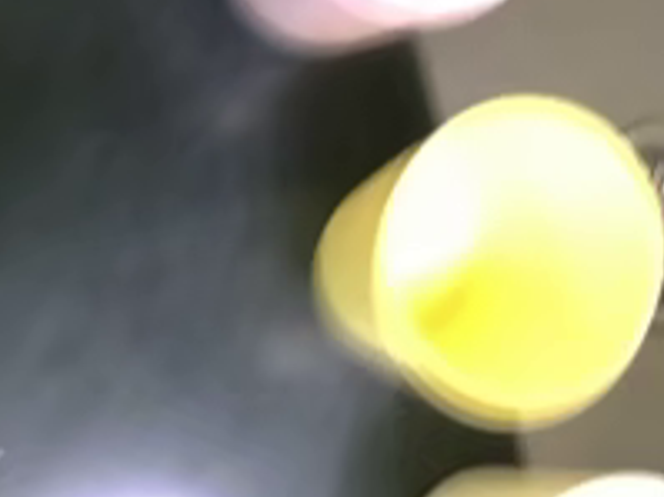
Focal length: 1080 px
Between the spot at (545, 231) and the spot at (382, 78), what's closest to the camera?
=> The spot at (545, 231), by the look of it.
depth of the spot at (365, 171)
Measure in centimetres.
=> It's about 35.3cm away.
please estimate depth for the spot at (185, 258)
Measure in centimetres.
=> The camera is 33.0cm from the spot at (185, 258).
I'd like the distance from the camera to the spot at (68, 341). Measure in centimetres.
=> Depth: 31.6cm.
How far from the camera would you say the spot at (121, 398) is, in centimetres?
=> The depth is 32.0cm.
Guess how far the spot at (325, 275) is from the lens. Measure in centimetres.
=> The camera is 33.1cm from the spot at (325, 275).
